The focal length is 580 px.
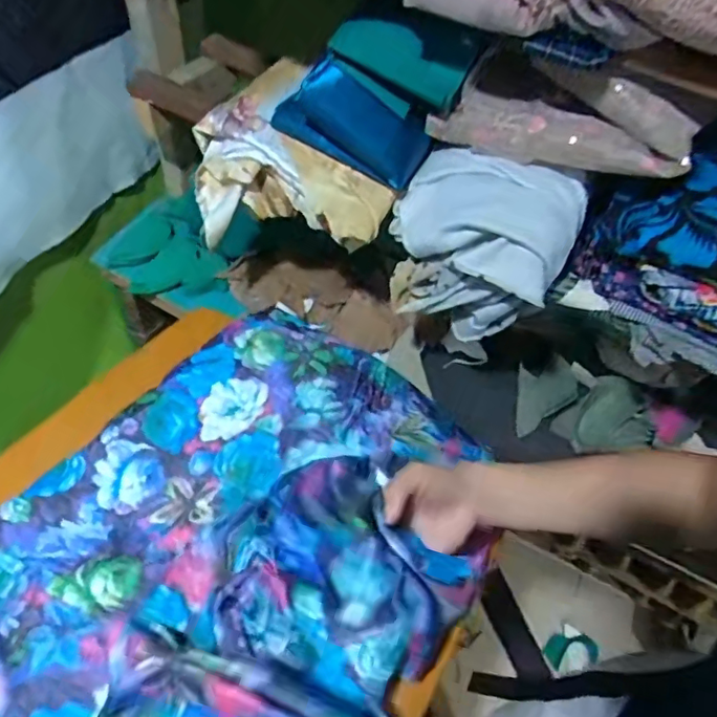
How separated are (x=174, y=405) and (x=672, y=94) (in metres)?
0.562

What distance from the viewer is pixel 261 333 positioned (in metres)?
0.676

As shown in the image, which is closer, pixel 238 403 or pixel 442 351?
pixel 238 403

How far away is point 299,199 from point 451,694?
1.038 meters

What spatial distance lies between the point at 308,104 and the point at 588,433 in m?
0.555

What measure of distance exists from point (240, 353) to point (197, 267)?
0.294 metres

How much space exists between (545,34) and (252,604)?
52.1cm

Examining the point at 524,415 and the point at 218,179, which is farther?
the point at 524,415

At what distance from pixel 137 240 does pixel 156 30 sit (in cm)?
31.4

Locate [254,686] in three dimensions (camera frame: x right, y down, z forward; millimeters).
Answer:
(-70, 221, 394)

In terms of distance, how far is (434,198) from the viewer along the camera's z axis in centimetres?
60.5

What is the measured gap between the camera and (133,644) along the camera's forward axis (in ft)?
1.367

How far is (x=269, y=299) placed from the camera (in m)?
0.887

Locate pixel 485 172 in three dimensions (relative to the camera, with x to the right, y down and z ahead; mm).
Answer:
(127, -186, 585)

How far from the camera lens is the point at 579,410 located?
803 millimetres

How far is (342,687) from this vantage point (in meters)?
0.448

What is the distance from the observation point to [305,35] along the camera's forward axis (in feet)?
2.292

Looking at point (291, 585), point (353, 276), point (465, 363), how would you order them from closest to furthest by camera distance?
point (291, 585) < point (465, 363) < point (353, 276)

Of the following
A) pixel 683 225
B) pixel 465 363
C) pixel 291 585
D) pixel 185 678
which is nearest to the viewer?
pixel 185 678

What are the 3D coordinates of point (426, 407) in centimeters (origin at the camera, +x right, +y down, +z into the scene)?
(8.0, 5.8, 69.2)

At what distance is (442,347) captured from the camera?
0.862 meters

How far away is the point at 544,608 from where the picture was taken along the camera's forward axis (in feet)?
4.149

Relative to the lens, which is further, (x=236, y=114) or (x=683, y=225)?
(x=236, y=114)
